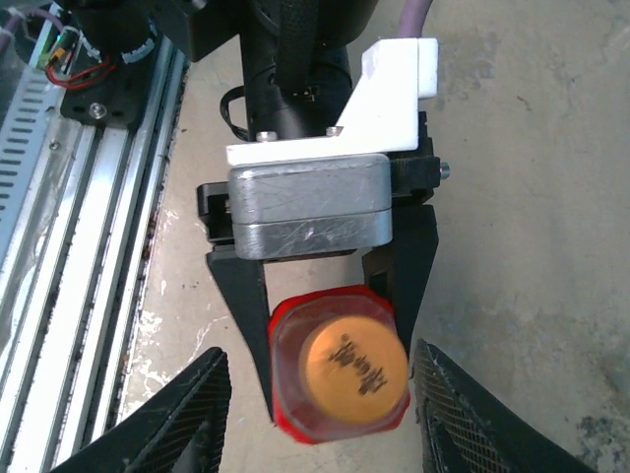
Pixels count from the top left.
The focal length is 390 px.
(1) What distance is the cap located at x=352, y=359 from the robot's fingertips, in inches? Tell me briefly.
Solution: About 0.4 in straight-line.
